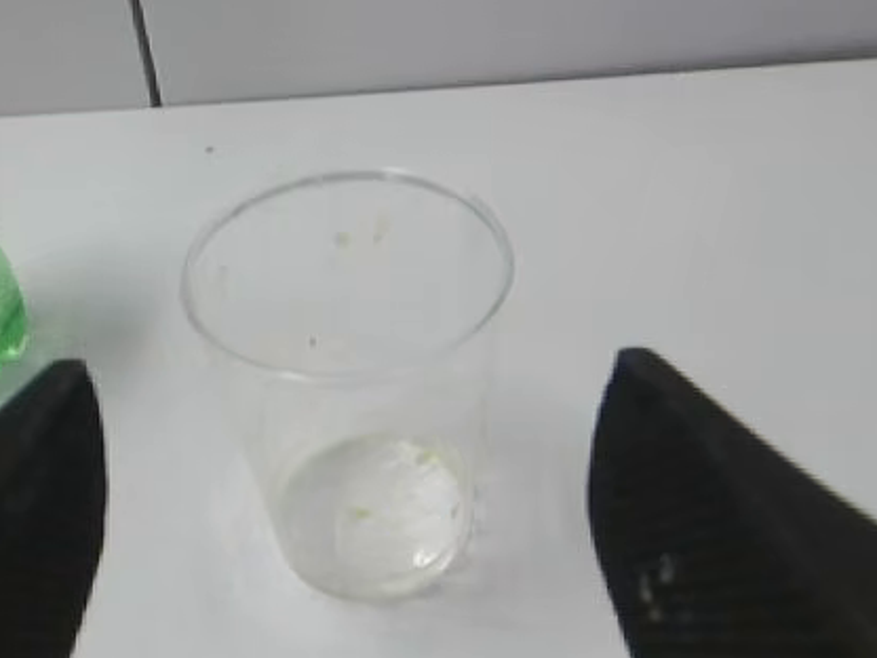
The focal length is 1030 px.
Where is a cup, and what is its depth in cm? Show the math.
Pixel: (344, 296)
Opposite edges: (307, 178), (459, 554)
Size in the image = √((459 − 307)² + (554 − 178)²) = 406 px
Actual size ≈ 10.4 cm
Depth = focal length × actual size / size in the image = 1030 × 10.4 / 406 = 26.4 cm
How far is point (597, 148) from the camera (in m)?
0.410
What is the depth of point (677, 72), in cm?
45.1
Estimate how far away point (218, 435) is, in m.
0.307
